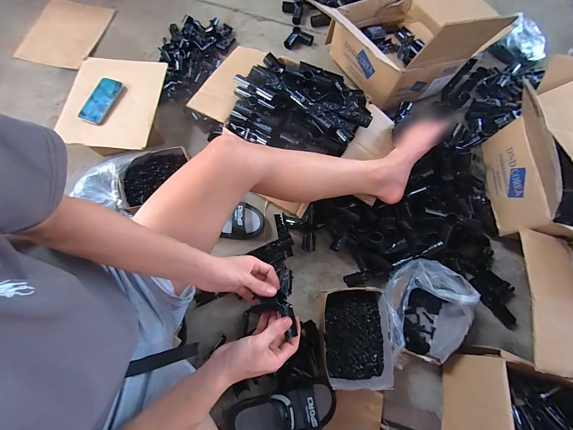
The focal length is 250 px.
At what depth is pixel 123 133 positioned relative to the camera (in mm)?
698

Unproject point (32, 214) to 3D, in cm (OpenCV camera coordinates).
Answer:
(-26.4, 0.0, 26.1)

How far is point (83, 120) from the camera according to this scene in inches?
27.74

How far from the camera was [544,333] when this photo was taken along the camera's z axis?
0.537 metres

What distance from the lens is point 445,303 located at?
0.675m

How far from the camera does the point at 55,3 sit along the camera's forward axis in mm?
984

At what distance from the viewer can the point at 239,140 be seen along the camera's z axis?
0.500 meters

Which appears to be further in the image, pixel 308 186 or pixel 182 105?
pixel 182 105

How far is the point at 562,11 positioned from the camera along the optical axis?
39.95 inches

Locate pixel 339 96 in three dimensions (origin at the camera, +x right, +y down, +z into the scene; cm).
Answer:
(14.2, -31.7, 67.6)

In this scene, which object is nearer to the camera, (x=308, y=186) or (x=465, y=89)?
(x=308, y=186)

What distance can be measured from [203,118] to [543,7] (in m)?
1.443

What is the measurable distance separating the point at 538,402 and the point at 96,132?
1.270 meters

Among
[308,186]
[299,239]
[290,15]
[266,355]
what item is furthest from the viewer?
[290,15]

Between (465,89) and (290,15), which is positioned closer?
(465,89)

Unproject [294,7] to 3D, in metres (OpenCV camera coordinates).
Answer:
(0.031, -0.779, 0.946)

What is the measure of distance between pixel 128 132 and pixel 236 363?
664 mm

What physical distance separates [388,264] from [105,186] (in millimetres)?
772

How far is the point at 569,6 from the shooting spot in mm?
1016

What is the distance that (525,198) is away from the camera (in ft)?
2.108

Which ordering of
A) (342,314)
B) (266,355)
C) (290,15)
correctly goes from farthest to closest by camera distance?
(290,15)
(342,314)
(266,355)

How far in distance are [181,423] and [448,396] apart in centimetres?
60.4

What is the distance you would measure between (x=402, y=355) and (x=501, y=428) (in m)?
0.202
